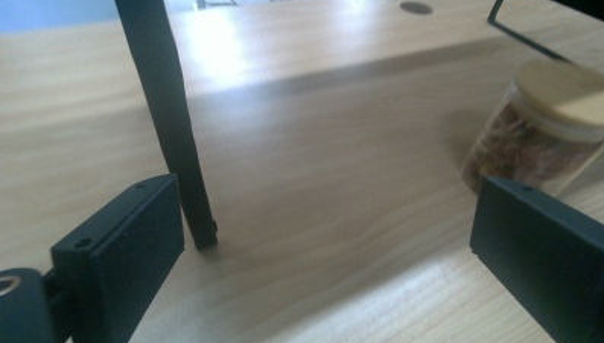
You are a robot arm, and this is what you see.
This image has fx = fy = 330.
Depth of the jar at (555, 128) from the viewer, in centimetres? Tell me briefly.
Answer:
18.6 cm, roughly.
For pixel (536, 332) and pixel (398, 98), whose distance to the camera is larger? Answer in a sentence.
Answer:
Pixel (398, 98) is further.
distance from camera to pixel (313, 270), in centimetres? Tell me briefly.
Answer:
Depth: 18.2 cm.
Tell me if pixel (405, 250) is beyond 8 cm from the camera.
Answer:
yes
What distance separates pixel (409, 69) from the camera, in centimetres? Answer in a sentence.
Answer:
It's 35.8 cm away.
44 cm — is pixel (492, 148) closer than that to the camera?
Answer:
yes
